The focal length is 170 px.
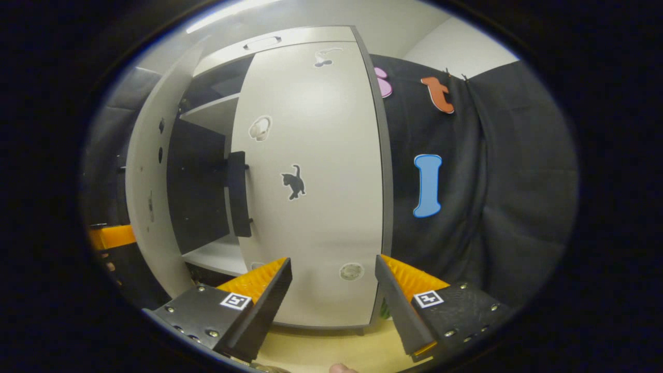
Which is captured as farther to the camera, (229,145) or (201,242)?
(229,145)

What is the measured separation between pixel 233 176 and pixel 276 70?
0.813 feet

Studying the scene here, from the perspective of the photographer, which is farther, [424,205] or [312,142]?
[424,205]

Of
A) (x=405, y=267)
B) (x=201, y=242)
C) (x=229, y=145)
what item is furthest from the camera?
(x=229, y=145)

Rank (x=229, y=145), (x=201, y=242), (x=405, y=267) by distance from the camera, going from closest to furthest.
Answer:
(x=405, y=267)
(x=201, y=242)
(x=229, y=145)

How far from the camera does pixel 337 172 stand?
240mm

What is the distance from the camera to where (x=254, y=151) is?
24.5 centimetres

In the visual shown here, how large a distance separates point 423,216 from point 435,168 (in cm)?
24.1

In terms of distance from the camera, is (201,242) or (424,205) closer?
(201,242)

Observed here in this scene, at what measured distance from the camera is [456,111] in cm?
55.3

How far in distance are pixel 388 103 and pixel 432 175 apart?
1.316 feet

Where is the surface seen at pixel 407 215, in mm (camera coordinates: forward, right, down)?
(635, 319, 117)

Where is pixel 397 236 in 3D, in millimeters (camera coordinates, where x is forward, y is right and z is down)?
(648, 283, 224)

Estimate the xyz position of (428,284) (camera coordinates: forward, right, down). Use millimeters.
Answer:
(82, 67, 74)

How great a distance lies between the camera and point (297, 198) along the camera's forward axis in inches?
9.74

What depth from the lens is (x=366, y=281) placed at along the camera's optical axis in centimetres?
25.1

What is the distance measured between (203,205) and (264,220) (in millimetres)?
325

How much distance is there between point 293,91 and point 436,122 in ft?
2.17

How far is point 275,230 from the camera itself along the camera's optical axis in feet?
0.83

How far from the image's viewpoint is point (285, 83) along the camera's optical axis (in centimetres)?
23.2

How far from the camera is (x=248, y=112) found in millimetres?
240

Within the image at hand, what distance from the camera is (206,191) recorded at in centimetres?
42.3

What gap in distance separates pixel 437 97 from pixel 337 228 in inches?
32.83
